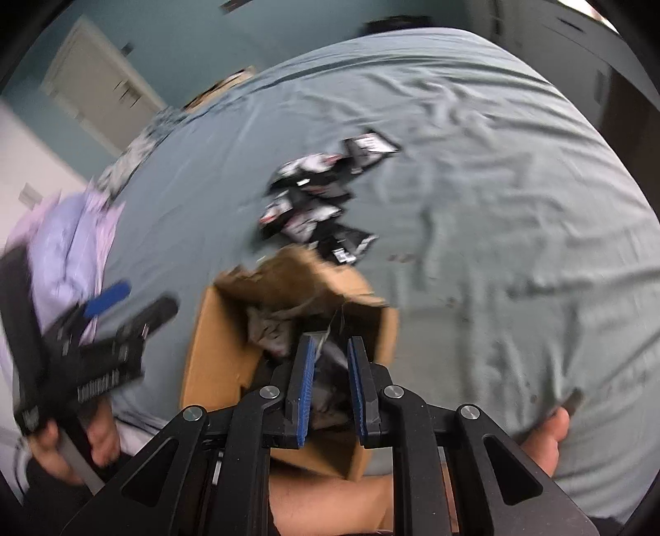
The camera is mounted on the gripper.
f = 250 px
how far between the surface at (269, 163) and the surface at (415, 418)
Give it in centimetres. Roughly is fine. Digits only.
44
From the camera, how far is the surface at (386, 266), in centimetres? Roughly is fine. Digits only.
26
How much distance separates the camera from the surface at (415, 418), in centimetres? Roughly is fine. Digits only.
6
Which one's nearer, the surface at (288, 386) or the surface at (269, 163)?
surface at (288, 386)
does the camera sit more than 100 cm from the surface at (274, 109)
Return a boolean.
False
